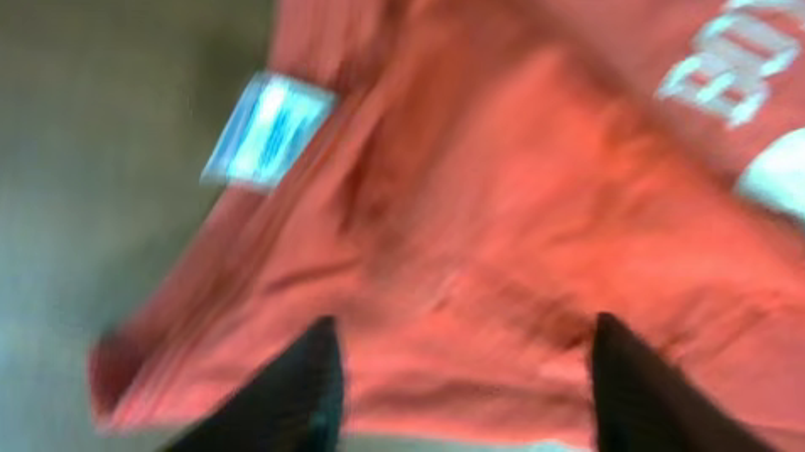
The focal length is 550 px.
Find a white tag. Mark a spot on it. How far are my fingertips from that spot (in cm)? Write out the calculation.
Where the fingertips would meet: pixel (465, 343), depth ≈ 9.5 cm
White tag: pixel (279, 115), depth ≈ 18.8 cm
Ahead = object depth − fingertip depth = 18.8 − 9.5 = 9.3 cm
Right of the fingertips ≈ -6.5 cm
Down from the fingertips ≈ -4.5 cm
Straight-line distance = √(ahead² + right² + down²) = √(9.3² + (-6.5)² + (-4.5)²) = 12.2 cm
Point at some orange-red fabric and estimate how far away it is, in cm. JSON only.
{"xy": [505, 201], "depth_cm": 21.0}
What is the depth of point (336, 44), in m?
0.19
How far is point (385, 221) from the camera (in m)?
0.20
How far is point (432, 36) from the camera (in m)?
0.20
